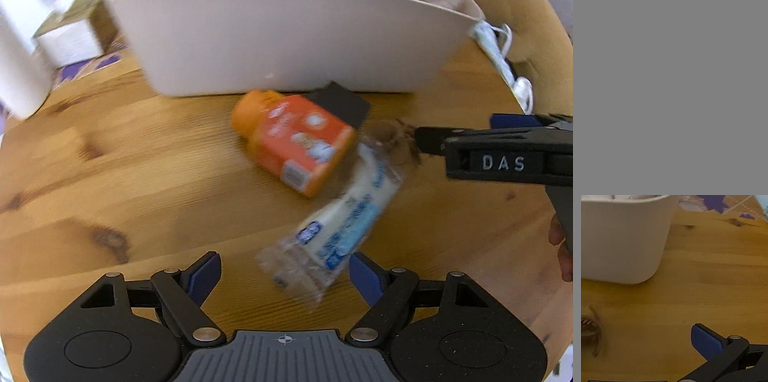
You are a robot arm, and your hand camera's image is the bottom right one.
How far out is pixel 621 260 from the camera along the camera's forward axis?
6.64 inches

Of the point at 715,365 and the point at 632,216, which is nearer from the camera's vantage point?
the point at 715,365

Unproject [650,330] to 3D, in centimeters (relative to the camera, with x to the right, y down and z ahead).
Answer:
(-2.3, 4.2, 20.0)

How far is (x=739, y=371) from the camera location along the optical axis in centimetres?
6.7

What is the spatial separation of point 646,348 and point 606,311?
0.056 m

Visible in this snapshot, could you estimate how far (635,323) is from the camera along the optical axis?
20.0 centimetres

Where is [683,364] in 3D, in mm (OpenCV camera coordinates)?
(11, 73, 190)

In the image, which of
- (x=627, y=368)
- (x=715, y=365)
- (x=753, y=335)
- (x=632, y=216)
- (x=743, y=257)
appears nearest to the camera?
(x=715, y=365)

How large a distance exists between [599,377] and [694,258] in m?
0.177

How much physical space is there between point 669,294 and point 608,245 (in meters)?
0.097

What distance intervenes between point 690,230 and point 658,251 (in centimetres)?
11.8

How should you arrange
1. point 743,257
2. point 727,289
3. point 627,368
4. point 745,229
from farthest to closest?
point 745,229 > point 743,257 > point 727,289 > point 627,368

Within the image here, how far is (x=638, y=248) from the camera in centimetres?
15.6

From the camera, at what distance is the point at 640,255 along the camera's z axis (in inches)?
6.51

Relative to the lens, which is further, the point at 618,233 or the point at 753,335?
the point at 753,335

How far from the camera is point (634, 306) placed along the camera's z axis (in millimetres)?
209

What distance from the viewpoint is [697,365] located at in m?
0.192

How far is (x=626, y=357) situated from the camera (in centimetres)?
18.1

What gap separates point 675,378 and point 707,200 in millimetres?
285

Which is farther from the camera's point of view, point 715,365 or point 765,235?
point 765,235

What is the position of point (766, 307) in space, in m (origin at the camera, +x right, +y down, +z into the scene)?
(0.119, 0.025, 0.243)

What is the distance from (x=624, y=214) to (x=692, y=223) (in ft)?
0.616

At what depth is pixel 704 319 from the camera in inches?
8.59
